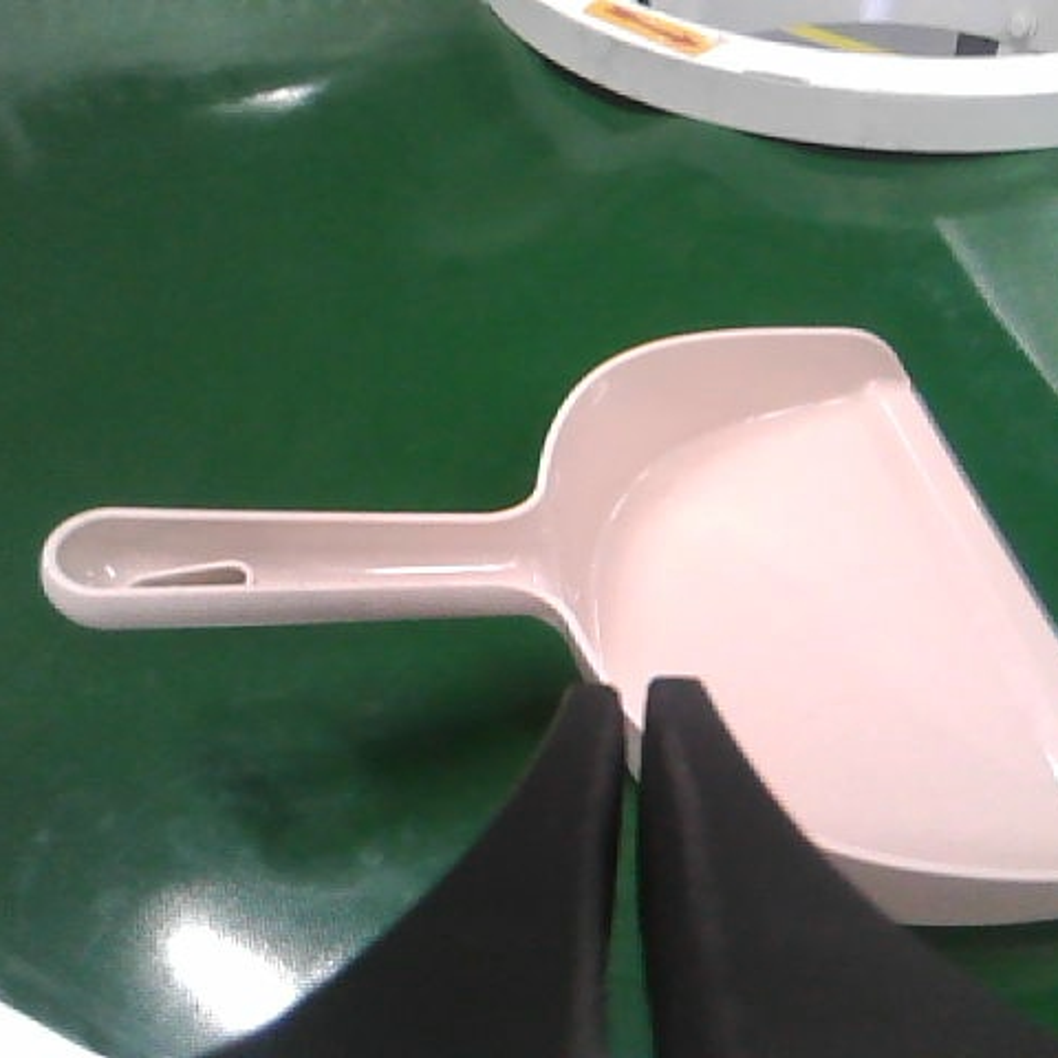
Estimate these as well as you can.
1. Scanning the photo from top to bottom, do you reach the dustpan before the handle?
yes
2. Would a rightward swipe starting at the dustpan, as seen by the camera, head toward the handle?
no
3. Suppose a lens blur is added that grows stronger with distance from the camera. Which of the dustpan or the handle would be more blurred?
the dustpan
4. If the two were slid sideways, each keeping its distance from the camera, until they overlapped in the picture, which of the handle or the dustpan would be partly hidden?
the dustpan
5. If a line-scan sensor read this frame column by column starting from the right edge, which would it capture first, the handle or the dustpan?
the dustpan
